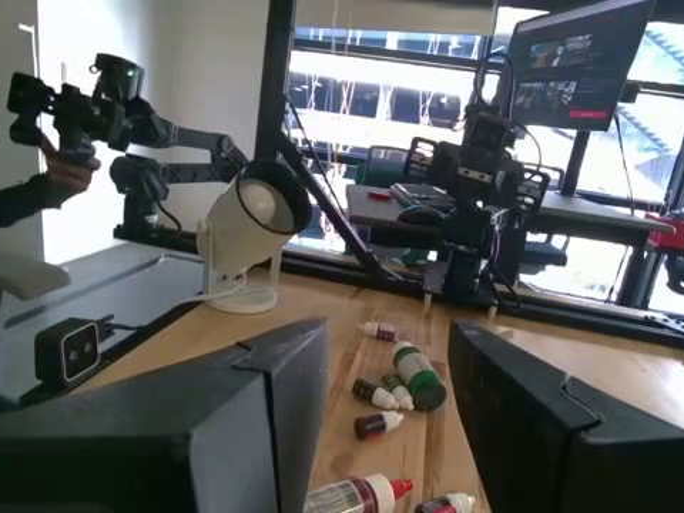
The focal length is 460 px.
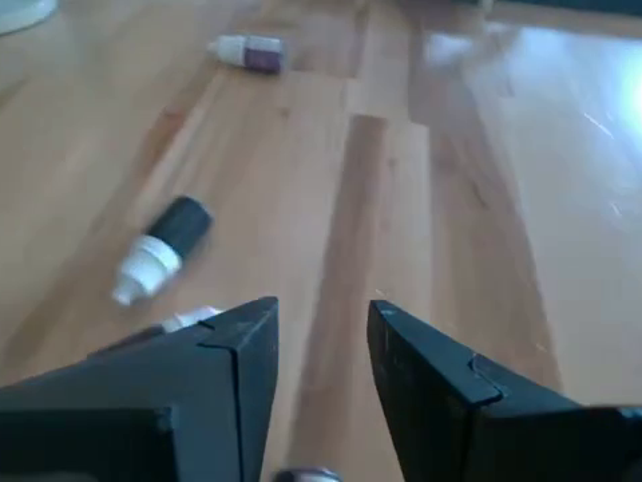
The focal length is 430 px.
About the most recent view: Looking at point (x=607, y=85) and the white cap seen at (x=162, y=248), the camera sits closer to the white cap seen at (x=162, y=248).
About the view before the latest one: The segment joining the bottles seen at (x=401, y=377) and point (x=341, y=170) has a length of 3.18 m.
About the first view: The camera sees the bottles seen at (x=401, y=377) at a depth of 0.49 m.
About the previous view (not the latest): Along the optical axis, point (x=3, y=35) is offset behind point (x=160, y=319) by 1.38 m.
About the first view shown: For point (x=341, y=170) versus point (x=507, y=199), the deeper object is point (x=341, y=170).
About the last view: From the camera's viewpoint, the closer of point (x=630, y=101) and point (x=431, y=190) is point (x=431, y=190).
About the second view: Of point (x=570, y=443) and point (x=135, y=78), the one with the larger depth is point (x=135, y=78).
